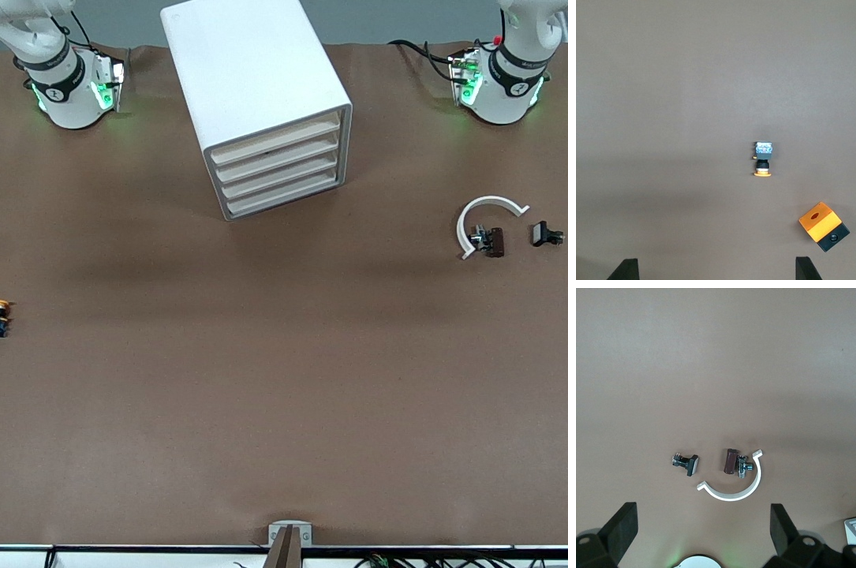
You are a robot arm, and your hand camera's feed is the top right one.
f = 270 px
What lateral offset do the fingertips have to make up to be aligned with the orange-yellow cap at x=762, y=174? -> 7.7cm right, roughly.
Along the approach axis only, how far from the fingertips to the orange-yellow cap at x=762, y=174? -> Approx. 43.4cm.
